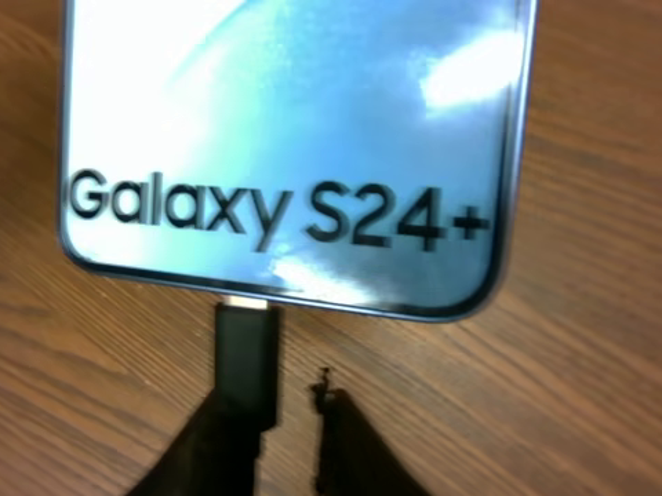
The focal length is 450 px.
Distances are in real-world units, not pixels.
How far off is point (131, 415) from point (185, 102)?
24.4cm

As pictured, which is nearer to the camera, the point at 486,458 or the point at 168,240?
the point at 168,240

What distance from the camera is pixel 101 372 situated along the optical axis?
26.3cm

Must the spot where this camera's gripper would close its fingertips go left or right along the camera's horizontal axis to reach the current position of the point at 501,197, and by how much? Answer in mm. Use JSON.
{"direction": "right", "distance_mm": 31}

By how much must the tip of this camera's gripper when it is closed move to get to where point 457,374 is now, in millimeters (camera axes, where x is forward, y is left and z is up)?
(162, -79, -36)

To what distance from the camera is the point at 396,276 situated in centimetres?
6.4

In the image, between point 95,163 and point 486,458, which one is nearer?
point 95,163

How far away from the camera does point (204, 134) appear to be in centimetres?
6.7

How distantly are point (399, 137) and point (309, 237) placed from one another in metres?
0.02

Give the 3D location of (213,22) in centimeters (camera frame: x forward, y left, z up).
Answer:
(6.5, 1.8, 3.4)

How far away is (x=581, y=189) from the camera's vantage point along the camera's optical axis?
284mm

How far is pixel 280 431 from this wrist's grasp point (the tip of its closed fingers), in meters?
0.17

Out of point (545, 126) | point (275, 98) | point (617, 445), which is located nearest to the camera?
point (275, 98)

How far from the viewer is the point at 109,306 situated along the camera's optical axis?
0.27 m

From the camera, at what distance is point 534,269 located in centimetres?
27.1

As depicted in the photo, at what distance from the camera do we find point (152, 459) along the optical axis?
24.9cm

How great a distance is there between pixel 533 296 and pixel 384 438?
11.7cm

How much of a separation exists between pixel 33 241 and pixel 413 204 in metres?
0.31

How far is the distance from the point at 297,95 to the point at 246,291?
30 millimetres

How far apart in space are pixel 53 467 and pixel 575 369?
304 mm

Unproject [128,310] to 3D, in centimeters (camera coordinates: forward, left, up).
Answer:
(27.2, 12.8, -4.0)

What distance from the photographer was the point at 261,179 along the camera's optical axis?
66mm

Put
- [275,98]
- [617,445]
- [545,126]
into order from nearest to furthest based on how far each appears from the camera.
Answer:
[275,98] → [617,445] → [545,126]

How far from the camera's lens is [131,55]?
0.223ft

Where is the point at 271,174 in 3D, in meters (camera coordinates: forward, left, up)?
(0.066, 0.009, 0.011)

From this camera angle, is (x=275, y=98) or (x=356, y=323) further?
(x=356, y=323)

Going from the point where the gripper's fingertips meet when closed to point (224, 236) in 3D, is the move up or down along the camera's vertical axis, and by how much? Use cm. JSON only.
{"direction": "up", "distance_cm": 3.6}
